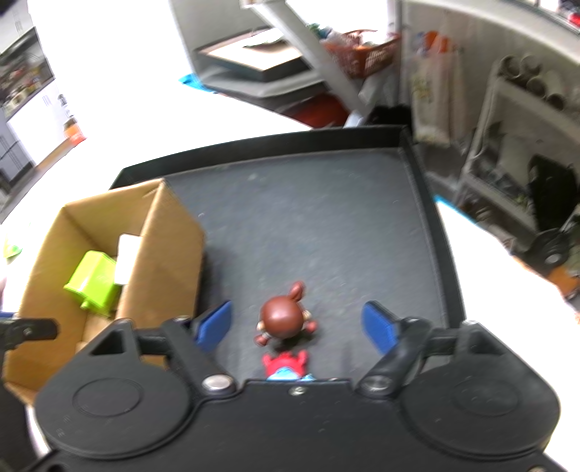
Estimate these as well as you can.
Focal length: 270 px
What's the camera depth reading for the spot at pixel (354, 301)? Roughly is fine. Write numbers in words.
two hundred twenty-two millimetres
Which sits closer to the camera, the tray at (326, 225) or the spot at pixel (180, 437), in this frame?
the spot at pixel (180, 437)
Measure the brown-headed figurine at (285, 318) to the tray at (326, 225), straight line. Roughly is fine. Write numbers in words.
one hundred sixteen millimetres
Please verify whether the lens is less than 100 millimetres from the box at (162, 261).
no
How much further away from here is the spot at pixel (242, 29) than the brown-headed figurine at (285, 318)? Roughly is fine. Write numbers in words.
five hundred eighty-one millimetres
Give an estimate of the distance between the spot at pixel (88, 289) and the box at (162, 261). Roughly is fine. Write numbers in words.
one hundred four millimetres
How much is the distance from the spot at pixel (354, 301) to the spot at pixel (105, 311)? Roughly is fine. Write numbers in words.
two hundred forty-five millimetres
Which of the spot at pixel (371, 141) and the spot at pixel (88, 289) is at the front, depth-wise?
the spot at pixel (88, 289)
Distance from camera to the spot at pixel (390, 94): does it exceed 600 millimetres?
yes
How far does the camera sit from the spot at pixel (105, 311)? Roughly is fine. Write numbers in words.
two hundred eighteen millimetres
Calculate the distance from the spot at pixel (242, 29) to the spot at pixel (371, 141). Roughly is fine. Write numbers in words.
eight hundred forty-six millimetres
